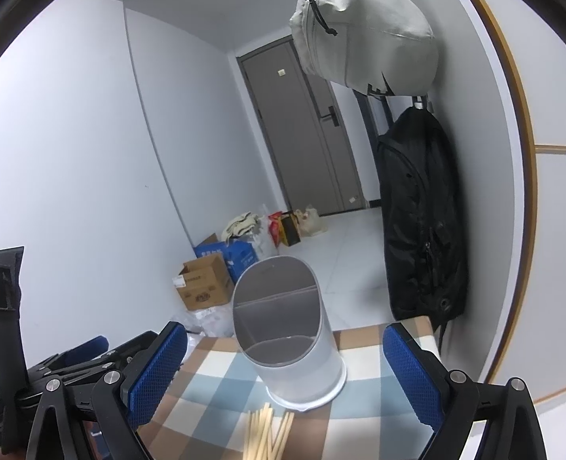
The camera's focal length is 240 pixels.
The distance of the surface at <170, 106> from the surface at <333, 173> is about 168.3cm.
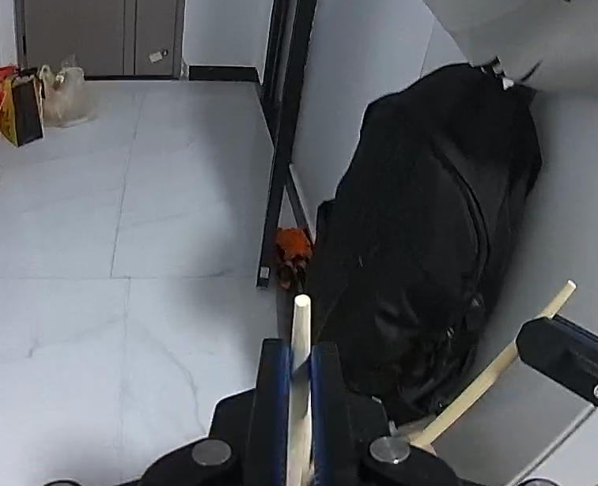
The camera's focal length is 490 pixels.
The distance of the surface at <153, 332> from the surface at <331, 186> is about 56.1cm.
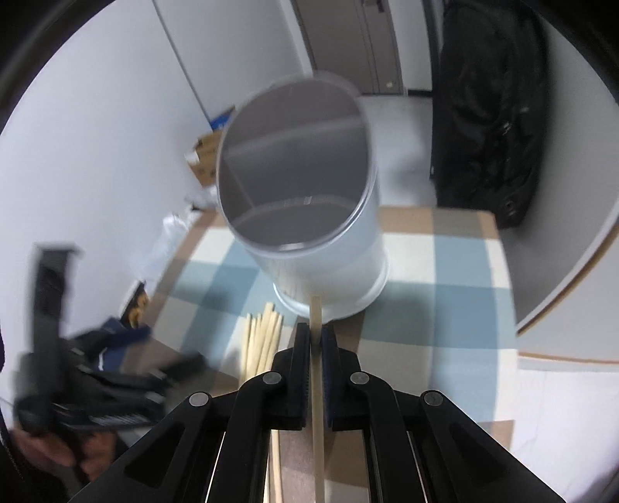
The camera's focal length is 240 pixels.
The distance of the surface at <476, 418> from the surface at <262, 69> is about 205.3cm.
